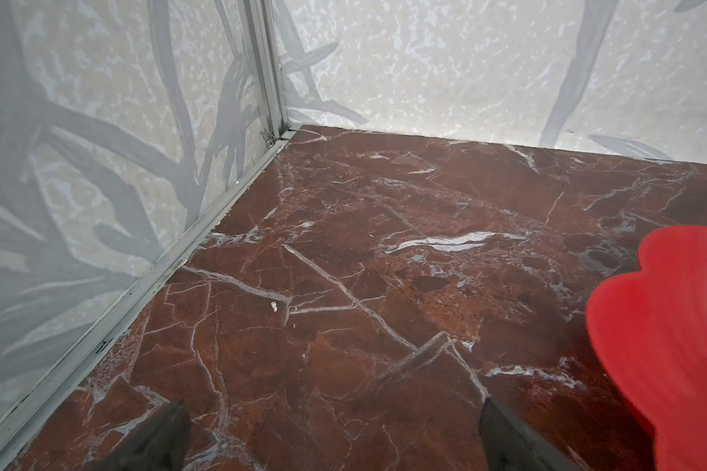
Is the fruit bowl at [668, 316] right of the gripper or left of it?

right

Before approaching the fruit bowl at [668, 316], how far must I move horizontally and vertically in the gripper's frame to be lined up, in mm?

right: 196 mm and down: 22 mm

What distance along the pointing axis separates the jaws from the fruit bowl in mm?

73 mm

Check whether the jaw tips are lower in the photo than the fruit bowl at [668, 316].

yes

